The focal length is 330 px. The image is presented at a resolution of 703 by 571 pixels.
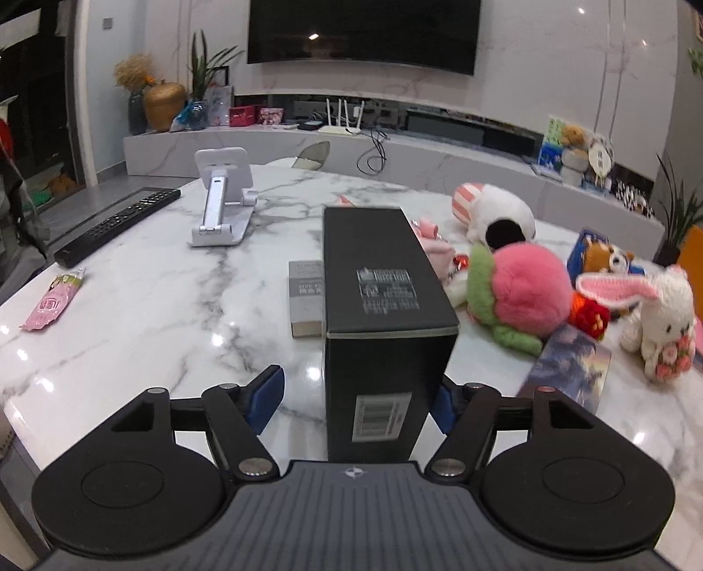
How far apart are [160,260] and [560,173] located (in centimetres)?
168.7

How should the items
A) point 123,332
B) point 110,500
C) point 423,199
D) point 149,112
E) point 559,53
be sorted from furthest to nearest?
point 149,112, point 559,53, point 423,199, point 123,332, point 110,500

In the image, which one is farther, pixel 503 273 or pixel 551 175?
pixel 551 175

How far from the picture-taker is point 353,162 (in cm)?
147.2

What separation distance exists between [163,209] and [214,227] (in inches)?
6.98

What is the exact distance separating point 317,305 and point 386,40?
1.575 meters

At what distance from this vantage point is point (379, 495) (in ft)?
0.175

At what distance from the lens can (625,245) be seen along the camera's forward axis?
122.9 centimetres

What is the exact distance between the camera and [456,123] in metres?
1.473

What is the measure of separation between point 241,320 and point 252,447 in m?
0.189

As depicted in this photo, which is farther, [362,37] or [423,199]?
[362,37]

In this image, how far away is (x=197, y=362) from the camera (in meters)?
0.207

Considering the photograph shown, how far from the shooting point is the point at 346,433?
12.5 cm

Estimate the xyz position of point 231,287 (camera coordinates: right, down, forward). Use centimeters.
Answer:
(-10.9, -0.5, 27.8)

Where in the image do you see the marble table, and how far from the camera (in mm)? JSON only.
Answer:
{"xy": [145, 308], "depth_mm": 246}

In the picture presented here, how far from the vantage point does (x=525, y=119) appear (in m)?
1.319

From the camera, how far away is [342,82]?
1495 mm

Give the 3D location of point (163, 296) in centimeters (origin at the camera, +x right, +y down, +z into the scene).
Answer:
(-17.1, 0.3, 26.1)
